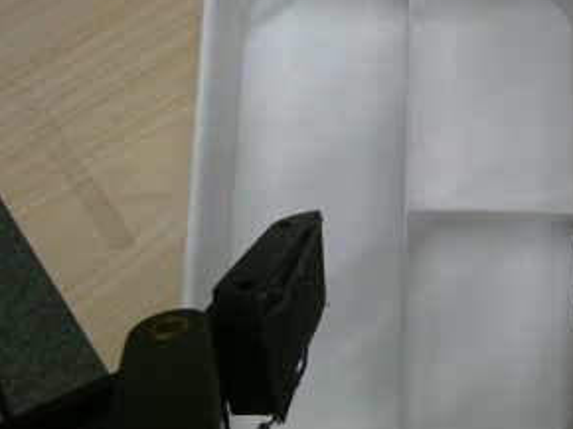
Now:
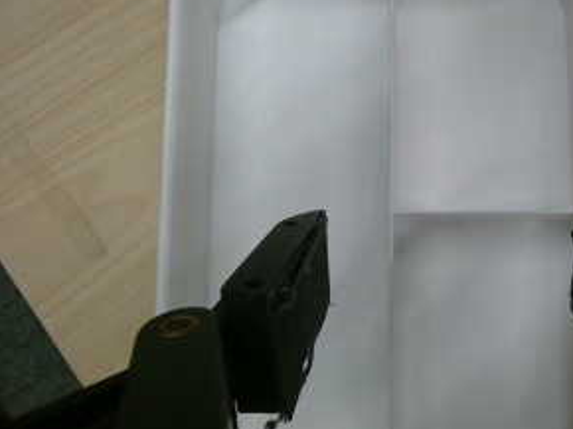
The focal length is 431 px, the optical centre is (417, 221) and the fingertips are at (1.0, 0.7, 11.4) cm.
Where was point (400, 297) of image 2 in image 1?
[410, 293]
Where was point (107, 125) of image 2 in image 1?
[138, 123]
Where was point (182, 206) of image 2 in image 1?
[209, 199]
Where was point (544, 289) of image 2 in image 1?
[548, 288]
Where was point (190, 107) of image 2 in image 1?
[218, 107]
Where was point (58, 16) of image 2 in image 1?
[95, 20]
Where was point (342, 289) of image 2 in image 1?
[354, 286]
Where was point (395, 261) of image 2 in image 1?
[407, 257]
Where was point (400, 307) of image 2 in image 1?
[409, 303]
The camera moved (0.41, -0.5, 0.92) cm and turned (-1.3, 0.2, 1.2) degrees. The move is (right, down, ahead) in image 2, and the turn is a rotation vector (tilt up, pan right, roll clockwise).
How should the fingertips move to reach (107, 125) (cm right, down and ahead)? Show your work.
Same point in image 1: (138, 123)
Lens distortion: small
With the camera's turn undone = (138, 123) rotated by (1.3, -0.2, -1.2) degrees = (132, 118)
Disparity in x = 132 - 107 = 25 px
Pixels from centre = 132 - 417 = -285 px
Depth = (focal length * move right - pixels from centre * move ahead) / disparity = (431 * 0.41 - (-285) * 0.92) / 25 = (176.71 - (-262.2)) / 25 = 438.91 / 25 = 17.6 cm
Right of the camera ~ -12.8 cm
Down from the camera ~ -4.0 cm
From the fingertips = (right, down, depth) - fingertips = (-12.8, -4.0, 17.6) - (1.0, 0.7, 11.4) = (-13.8, -4.7, 6.2) cm
Would closing now pinch that exact spot? no
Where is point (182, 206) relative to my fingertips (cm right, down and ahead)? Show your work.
Same point in image 1: (209, 199)
Lens distortion: small
With the camera's turn undone = (209, 199) rotated by (1.3, -0.2, -1.2) degrees = (206, 194)
Disparity in x = 206 - 182 = 24 px
Pixels from centre = 206 - 417 = -211 px
Depth = (focal length * move right - pixels from centre * move ahead) / disparity = (431 * 0.41 - (-211) * 0.92) / 24 = (176.71 - (-194.12)) / 24 = 370.83 / 24 = 15.5 cm
Right of the camera = (x - centre x) * depth / focal length = (182 - 417) * 15.5 / 431 = -8.5 cm
Down from the camera = (y - centre y) * depth / focal length = (206 - 221) * 15.5 / 431 = -0.5 cm
From the fingertips = (right, down, depth) - fingertips = (-8.5, -0.5, 15.5) - (1.0, 0.7, 11.4) = (-9.5, -1.2, 4.1) cm
Would closing now pinch that exact spot? no
